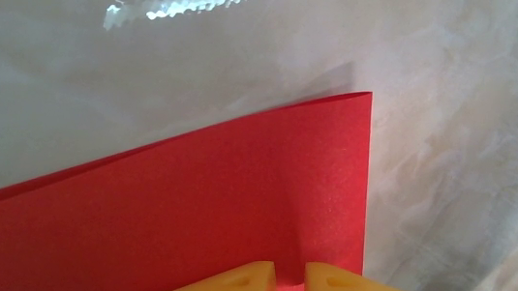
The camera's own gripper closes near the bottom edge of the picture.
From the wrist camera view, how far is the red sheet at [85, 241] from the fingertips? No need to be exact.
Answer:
2 in
